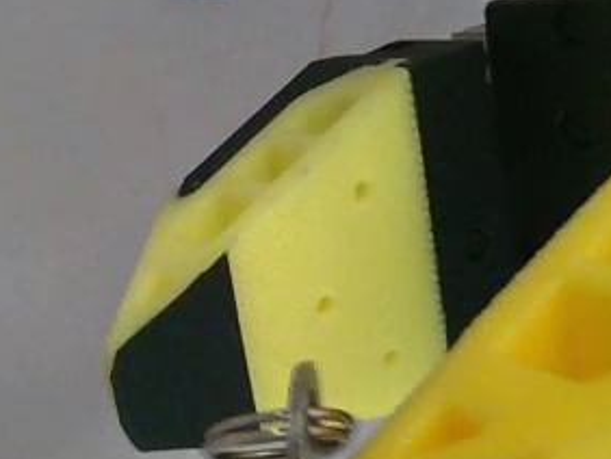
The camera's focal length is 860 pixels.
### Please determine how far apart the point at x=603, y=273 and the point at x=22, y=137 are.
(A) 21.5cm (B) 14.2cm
A

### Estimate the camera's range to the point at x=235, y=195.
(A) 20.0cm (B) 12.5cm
B

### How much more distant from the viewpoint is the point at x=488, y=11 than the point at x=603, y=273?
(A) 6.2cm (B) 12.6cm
A

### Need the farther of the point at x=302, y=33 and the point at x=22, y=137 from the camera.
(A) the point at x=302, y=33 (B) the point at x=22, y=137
A

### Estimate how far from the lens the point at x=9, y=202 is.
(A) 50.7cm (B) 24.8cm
B

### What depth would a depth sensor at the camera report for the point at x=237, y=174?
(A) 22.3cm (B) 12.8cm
B

